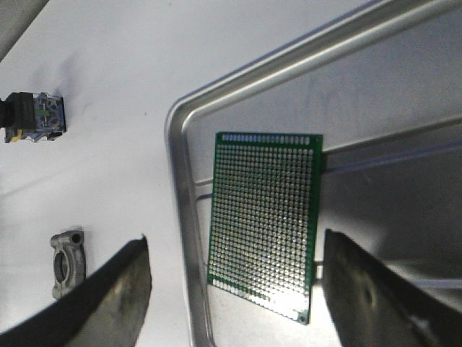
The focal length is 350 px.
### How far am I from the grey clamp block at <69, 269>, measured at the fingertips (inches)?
8.2 inches

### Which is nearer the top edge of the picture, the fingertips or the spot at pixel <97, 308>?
The fingertips

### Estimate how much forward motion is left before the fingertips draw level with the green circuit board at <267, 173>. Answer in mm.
52 millimeters

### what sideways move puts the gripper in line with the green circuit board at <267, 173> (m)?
Right 0.014 meters

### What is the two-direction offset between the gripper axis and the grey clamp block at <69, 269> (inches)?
Left 5.0 inches / down 4.0 inches

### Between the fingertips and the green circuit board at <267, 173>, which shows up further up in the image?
The green circuit board at <267, 173>

